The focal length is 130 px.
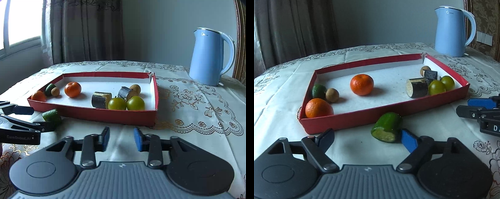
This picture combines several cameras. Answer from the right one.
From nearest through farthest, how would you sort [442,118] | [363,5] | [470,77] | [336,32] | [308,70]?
[442,118] < [470,77] < [308,70] < [363,5] < [336,32]

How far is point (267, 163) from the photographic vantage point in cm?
4.6

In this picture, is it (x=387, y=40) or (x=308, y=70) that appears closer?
(x=308, y=70)

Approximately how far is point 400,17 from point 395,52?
2.467ft

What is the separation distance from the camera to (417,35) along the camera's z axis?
40.70 inches

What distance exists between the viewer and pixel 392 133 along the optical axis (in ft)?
0.473

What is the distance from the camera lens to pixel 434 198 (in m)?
0.037

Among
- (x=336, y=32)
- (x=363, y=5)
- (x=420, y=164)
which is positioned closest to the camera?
(x=420, y=164)

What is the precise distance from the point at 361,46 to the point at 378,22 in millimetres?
635

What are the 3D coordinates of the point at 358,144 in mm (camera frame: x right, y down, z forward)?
(-23, 58, 157)

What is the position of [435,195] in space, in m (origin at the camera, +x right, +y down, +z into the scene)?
(0.026, 0.040, 0.039)

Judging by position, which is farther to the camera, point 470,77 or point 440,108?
point 470,77

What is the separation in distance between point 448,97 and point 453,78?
0.088m

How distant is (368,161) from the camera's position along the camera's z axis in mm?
136

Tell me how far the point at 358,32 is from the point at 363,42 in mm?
117

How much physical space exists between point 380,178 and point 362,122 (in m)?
0.125

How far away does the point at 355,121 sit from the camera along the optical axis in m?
0.171

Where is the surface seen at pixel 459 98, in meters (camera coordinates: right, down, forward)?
(0.165, -0.002, 0.217)

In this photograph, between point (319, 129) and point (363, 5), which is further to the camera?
point (363, 5)

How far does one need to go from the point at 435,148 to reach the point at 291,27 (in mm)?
967

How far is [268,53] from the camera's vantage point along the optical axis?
1.667 feet

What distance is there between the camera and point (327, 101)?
0.228 metres

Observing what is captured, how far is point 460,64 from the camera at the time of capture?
1.242 feet
